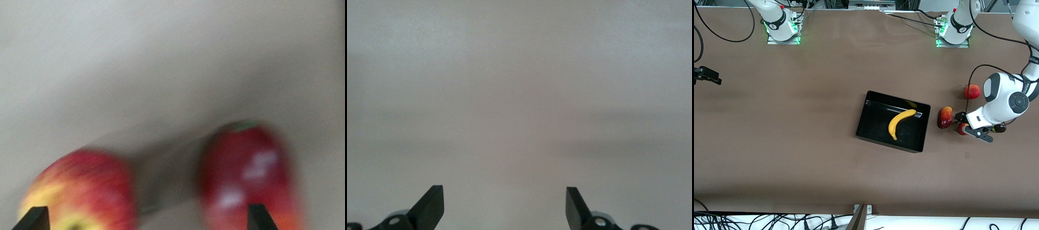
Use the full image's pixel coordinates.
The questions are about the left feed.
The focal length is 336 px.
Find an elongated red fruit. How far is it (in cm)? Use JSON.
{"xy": [248, 180], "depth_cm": 19.6}
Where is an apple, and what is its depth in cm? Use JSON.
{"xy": [79, 226], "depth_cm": 18.1}
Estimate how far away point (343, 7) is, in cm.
24.0
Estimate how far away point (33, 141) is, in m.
0.233
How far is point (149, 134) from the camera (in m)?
0.240
